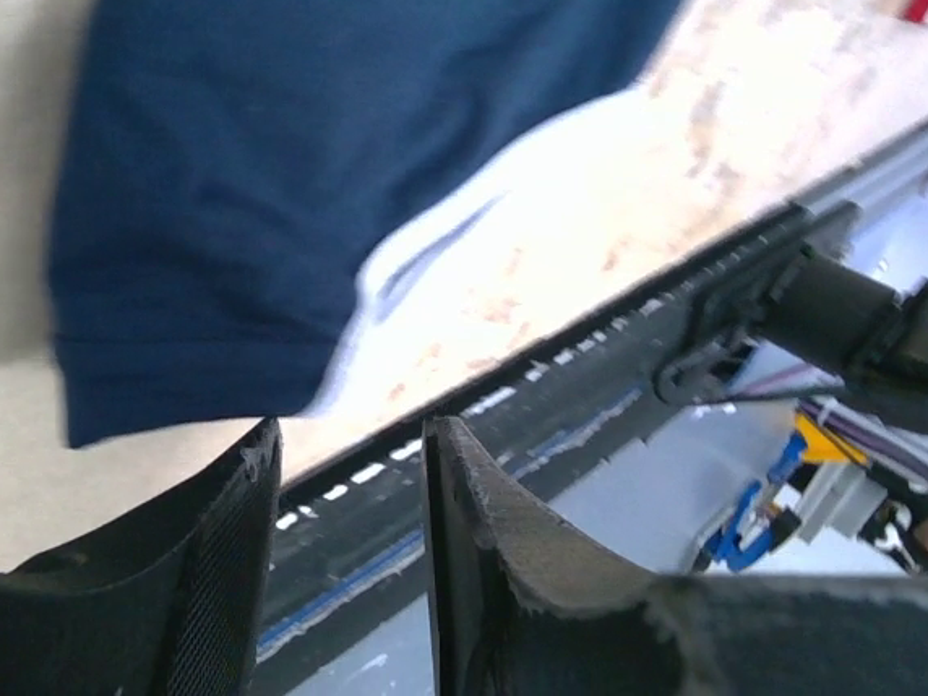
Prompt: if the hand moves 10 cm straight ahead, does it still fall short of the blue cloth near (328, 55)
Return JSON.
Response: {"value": false}

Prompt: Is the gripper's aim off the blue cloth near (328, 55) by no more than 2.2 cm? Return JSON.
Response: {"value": false}

